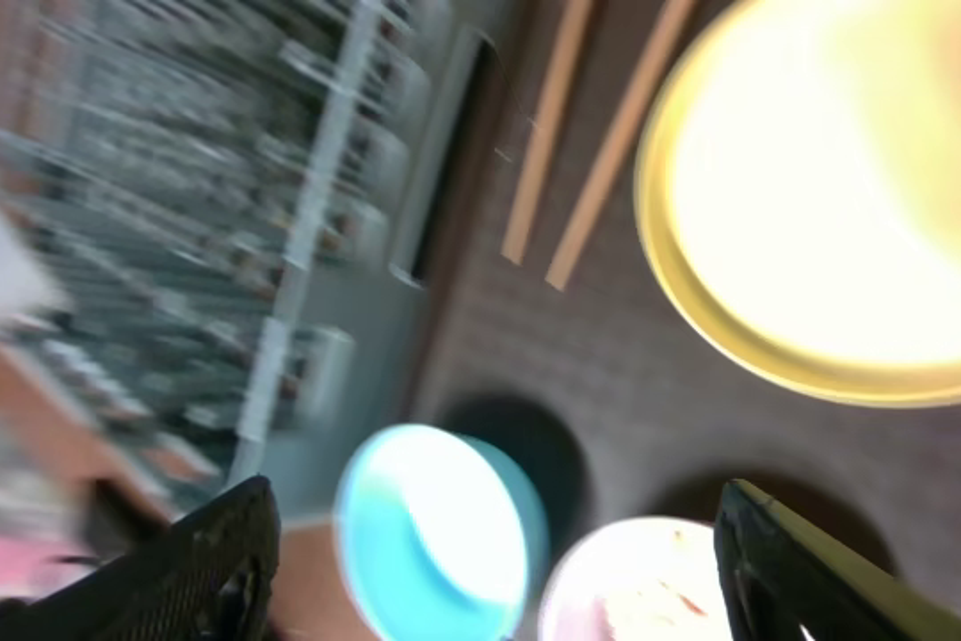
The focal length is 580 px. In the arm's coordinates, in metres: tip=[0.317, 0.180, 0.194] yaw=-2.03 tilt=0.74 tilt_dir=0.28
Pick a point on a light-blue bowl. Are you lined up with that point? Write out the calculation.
Light-blue bowl: pixel (442, 517)
Going straight down, the gripper lands at: (718, 430)
Gap right in the image ≈ -0.156 m
Gap up in the image ≈ -0.061 m
Image right, in the arm's axes = (cos(yaw), sin(yaw)) = (cos(-2.03), sin(-2.03)) = (-0.443, -0.896)
Image up, in the arm's axes = (-sin(yaw), cos(yaw)) = (0.896, -0.443)
Move = gap right · image right + gap up · image up = -0.156 · (-0.443, -0.896) + (-0.061) · (0.896, -0.443) = (0.014, 0.167) m
Goal = tip + move = (0.317, 0.180) + (0.014, 0.167) = (0.331, 0.347) m
Length of the move = √(0.014² + 0.167²) = 0.168 m
Lined up (within 0.02 m)? 0.168 ≥ 0.02, so no
